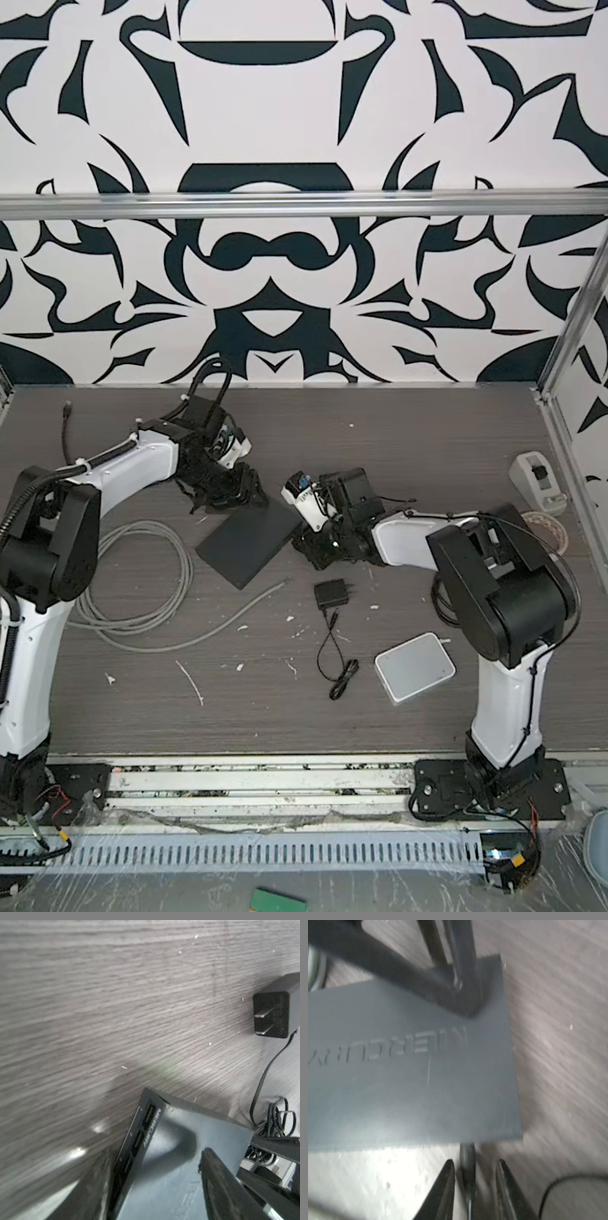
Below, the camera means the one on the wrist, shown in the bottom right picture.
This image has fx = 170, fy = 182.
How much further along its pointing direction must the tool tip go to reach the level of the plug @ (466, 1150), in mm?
6 mm.
